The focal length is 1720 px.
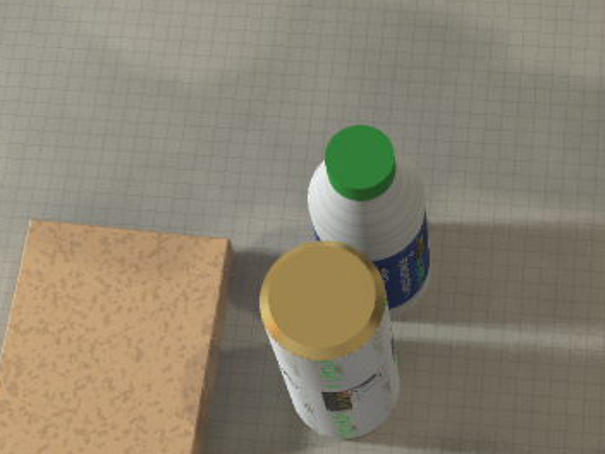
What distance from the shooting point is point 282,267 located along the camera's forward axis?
0.723m

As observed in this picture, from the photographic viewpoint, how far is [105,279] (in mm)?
846

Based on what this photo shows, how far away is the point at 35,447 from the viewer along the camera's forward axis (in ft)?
2.683

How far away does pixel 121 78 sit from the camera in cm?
91.6

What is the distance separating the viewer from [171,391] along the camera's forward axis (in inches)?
32.34

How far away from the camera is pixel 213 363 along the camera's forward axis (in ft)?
2.760

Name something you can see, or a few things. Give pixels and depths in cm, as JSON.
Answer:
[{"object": "bottle", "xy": [375, 210], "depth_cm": 74.6}, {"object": "can", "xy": [332, 337], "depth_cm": 70.9}]

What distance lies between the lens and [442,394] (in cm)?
83.4
